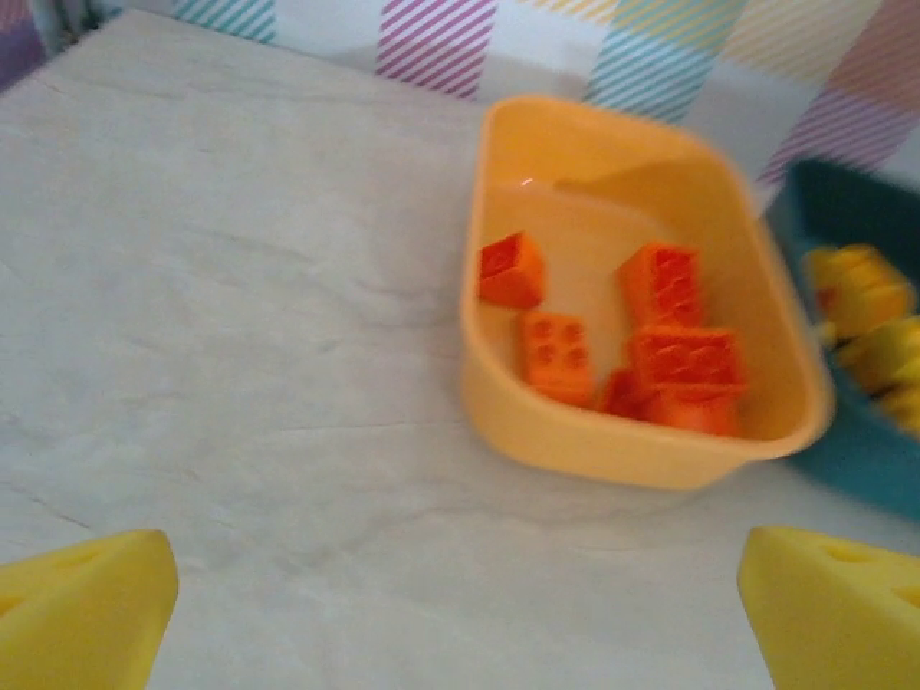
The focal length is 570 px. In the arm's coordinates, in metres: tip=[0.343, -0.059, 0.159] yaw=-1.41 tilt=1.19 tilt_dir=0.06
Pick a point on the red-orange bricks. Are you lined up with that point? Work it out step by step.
Red-orange bricks: pixel (633, 352)
Spot straight below the gripper: below the picture
Gap right in the picture ≈ 0.110 m
Gap up in the picture ≈ 0.140 m
Picture right, in the arm's axes = (cos(yaw), sin(yaw)) = (cos(-1.41), sin(-1.41)) = (0.160, -0.987)
Picture up, in the arm's axes = (-sin(yaw), cos(yaw)) = (0.987, 0.160)
Move = gap right * picture right + gap up * picture up = 0.110 * (0.160, -0.987) + 0.140 * (0.987, 0.160) = (0.156, -0.086) m
Goal = tip + move = (0.343, -0.059) + (0.156, -0.086) = (0.499, -0.145) m
Distance to move = sqrt(0.156^2 + (-0.086)^2) = 0.178 m
Lined up (within 0.02 m)? 0.178 >= 0.02, so no
